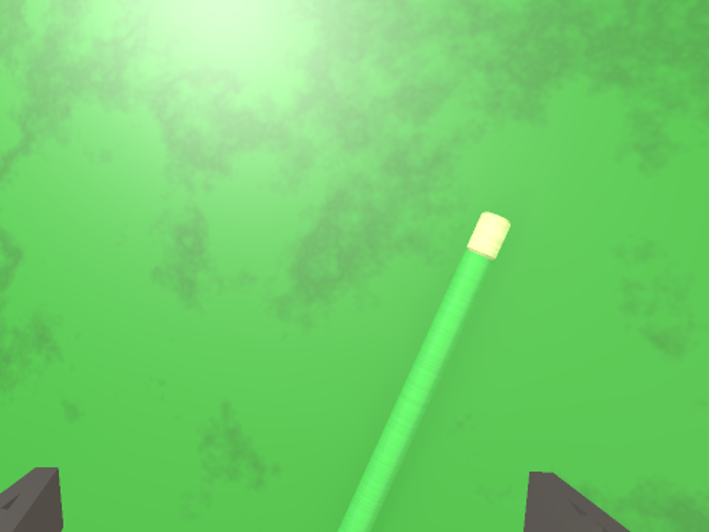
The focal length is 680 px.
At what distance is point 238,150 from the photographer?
0.853 ft

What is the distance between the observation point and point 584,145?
0.770 ft

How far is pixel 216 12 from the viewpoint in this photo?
0.265m

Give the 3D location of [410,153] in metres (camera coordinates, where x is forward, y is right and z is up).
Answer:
(0.246, 0.019, 0.040)

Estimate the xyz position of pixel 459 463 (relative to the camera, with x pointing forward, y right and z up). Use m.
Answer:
(0.237, 0.035, -0.067)

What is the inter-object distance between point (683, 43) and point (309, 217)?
0.134 m

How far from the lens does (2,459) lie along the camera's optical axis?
27.5 centimetres

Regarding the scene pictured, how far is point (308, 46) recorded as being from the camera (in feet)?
0.840

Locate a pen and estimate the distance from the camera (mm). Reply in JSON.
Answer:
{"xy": [417, 390], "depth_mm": 231}

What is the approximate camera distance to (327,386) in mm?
248

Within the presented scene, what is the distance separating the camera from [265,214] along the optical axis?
256 millimetres

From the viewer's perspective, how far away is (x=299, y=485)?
9.77 inches
